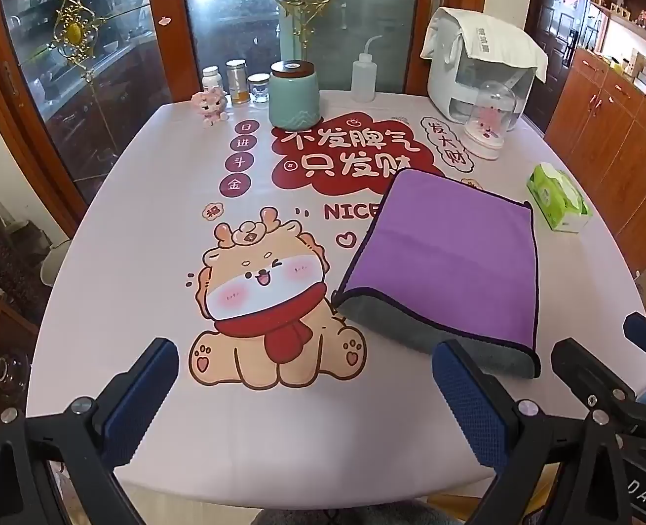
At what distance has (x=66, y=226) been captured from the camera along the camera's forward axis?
1.05 meters

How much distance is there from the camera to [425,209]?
0.48 metres

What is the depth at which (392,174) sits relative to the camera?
0.54 metres

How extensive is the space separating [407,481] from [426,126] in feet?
2.33

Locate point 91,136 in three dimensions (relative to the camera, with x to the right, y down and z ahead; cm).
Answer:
(-85.3, -46.8, 81.4)

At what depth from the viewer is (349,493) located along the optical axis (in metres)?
0.25

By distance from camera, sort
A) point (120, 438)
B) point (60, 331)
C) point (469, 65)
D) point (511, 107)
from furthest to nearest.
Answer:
point (469, 65), point (511, 107), point (60, 331), point (120, 438)

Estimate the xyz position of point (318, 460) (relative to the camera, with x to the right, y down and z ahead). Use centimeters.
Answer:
(-0.1, 20.9, 27.3)

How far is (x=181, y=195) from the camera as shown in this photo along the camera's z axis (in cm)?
48.7

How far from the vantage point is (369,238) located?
0.44 meters

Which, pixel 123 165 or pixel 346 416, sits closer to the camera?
pixel 346 416

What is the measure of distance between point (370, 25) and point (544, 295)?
0.76m

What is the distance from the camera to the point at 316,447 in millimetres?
281

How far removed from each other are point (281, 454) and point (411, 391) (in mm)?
161

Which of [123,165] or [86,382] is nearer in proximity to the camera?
[86,382]

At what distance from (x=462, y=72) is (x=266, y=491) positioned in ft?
2.76

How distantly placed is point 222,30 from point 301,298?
28.72 inches

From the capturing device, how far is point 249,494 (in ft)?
0.80

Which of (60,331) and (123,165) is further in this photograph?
(123,165)

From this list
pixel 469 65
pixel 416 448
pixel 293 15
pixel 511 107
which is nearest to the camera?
pixel 416 448

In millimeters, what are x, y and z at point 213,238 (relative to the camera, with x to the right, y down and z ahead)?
(-163, -36, 434)

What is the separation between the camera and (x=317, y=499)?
0.25 metres

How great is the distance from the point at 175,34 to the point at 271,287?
72.7 centimetres
